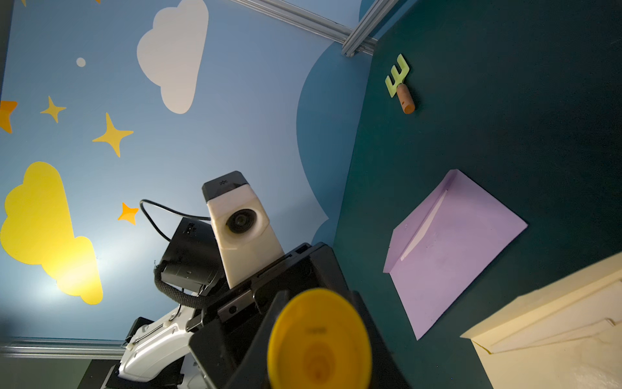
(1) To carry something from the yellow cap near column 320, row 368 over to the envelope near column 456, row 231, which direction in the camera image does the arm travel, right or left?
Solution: Right.
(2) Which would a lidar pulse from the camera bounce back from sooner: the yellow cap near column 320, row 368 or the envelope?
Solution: The yellow cap.
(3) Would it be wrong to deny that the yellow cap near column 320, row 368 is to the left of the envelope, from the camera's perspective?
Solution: Yes.
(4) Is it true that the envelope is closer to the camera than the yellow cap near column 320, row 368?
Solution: No.
